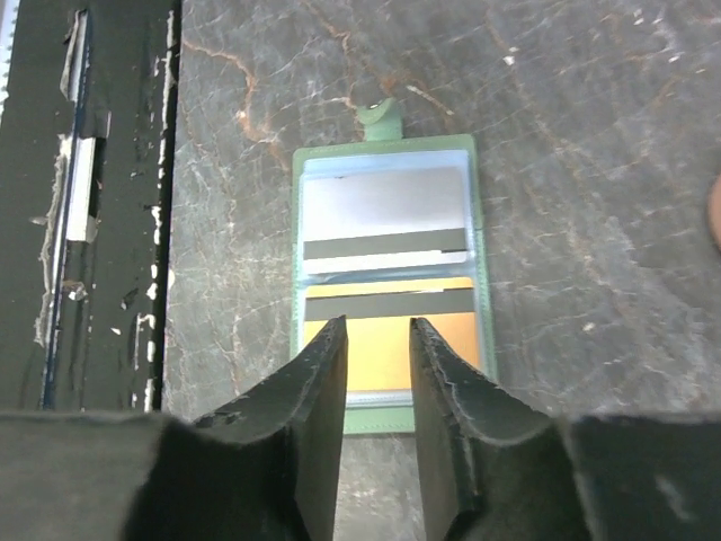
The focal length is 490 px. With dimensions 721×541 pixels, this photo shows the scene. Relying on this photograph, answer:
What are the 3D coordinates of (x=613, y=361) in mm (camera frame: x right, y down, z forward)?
(123, 44, 231)

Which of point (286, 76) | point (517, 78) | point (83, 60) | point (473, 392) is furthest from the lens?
point (83, 60)

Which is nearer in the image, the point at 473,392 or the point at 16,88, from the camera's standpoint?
the point at 473,392

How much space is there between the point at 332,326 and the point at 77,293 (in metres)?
0.220

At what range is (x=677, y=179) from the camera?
0.815ft

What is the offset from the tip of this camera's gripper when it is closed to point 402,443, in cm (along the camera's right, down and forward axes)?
(1.5, 6.7, 8.7)

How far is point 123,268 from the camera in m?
0.288

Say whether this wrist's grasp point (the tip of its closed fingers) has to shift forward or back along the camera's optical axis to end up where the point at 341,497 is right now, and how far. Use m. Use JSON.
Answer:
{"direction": "forward", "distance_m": 0.085}

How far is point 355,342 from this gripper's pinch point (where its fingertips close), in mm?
95

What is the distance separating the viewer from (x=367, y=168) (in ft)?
0.890

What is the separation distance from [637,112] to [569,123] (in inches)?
1.47

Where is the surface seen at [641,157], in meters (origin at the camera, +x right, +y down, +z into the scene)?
(0.152, -0.061, 0.255)

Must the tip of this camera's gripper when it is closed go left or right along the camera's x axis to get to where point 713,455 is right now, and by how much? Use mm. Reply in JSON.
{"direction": "right", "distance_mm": 18}

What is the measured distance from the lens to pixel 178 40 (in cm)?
32.9

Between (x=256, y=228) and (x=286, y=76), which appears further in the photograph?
(x=286, y=76)

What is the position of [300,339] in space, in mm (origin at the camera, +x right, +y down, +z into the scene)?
(-30, 35, 248)

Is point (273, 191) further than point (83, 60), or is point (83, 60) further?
point (83, 60)

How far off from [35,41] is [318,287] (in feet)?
0.907

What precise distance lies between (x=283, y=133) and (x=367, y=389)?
16.1cm

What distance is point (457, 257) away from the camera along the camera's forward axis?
0.248m

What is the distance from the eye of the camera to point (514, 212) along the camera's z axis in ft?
0.849

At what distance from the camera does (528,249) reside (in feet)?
0.828

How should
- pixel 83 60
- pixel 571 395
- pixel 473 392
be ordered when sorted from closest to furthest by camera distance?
pixel 473 392 < pixel 571 395 < pixel 83 60

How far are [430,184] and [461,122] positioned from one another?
0.047m

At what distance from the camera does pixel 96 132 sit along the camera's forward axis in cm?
31.7

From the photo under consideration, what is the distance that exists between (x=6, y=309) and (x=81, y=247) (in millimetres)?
54

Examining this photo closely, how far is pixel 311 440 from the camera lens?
0.256 ft
